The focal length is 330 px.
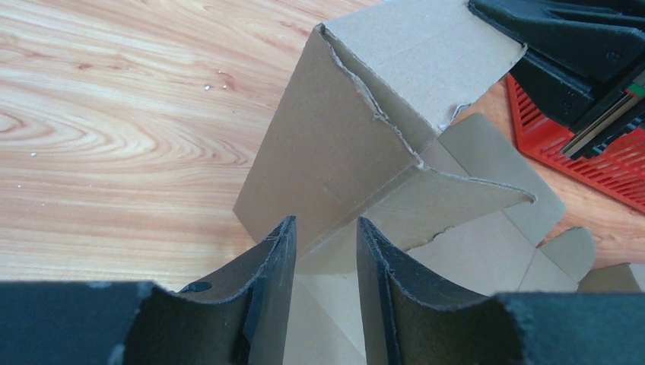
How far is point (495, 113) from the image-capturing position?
0.485m

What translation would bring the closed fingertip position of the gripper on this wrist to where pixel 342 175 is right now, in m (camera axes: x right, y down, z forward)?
(0.008, -0.022, 0.004)

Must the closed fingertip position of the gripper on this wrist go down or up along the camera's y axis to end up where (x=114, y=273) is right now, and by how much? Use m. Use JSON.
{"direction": "down", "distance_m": 0.040}

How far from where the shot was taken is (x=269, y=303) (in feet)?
0.263

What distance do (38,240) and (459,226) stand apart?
1.165 feet

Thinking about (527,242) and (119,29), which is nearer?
(119,29)

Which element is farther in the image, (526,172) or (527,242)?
(526,172)

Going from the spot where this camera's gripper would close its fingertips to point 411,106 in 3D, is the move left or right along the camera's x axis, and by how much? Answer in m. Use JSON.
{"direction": "right", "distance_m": 0.031}

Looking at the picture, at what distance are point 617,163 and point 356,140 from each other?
477 millimetres

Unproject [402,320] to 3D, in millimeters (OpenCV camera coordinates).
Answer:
(13, 24, 58)

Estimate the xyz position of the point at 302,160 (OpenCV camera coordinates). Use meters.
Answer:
(-0.013, -0.013, 0.170)

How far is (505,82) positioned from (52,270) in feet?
2.018

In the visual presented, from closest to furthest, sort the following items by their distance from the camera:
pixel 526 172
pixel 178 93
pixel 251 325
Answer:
1. pixel 251 325
2. pixel 178 93
3. pixel 526 172

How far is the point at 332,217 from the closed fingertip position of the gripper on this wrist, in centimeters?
2.3

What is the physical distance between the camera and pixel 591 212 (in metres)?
0.473

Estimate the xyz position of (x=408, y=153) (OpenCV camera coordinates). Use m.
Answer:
(0.030, -0.012, 0.123)

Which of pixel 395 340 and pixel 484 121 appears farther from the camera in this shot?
pixel 484 121

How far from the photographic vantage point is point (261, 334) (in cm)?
7.1

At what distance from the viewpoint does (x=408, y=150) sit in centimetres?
12.2

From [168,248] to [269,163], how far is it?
10.3 centimetres

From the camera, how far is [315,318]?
250mm

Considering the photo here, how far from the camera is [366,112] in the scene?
12.8 cm

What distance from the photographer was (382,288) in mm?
81

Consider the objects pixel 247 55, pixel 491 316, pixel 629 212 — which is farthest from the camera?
pixel 629 212

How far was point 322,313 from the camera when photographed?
0.254 m

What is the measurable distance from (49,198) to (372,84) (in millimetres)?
225

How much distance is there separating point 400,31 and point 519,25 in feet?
0.217
